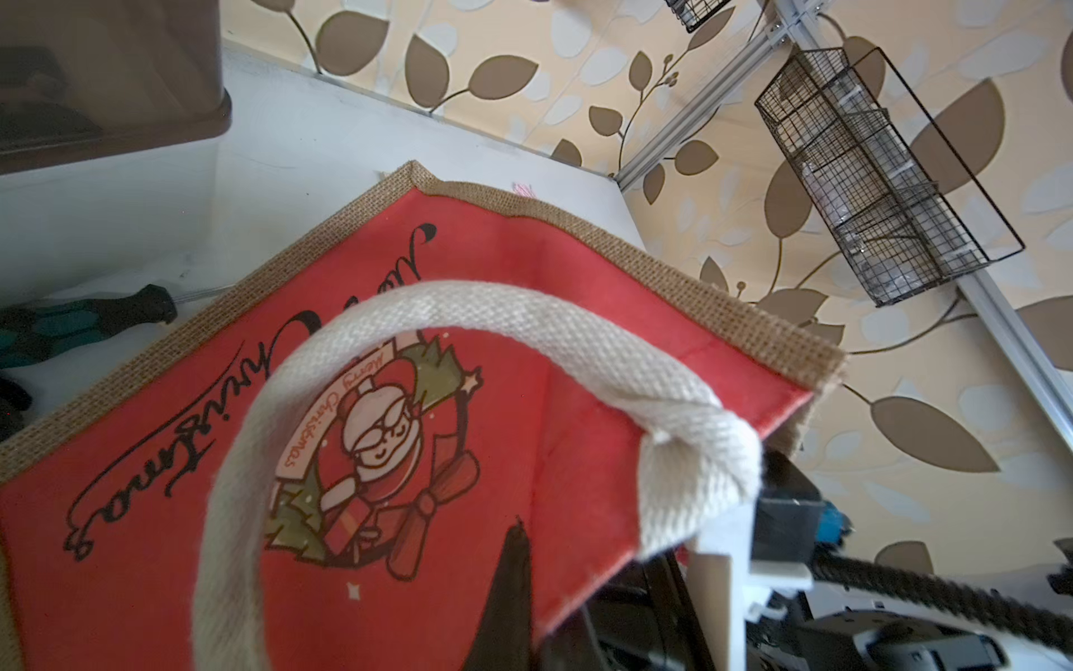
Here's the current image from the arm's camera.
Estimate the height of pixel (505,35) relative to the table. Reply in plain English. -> Its height is 5.3 inches.
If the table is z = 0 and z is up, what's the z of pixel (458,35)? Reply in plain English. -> It's 4.2 inches up.
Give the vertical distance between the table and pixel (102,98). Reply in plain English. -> It's 6.3 inches up.
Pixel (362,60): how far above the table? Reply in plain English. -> Its height is 1.1 inches.
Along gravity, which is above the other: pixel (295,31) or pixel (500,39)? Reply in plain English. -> Pixel (500,39) is higher.
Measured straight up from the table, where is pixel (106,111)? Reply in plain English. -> It's 6.0 inches up.
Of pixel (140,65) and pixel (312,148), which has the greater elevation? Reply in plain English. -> Pixel (140,65) is higher.
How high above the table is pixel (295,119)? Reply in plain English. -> Its height is 0.0 inches.
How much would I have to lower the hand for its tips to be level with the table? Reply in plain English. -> The tips are 10.7 inches up.
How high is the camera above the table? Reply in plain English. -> It's 14.1 inches up.
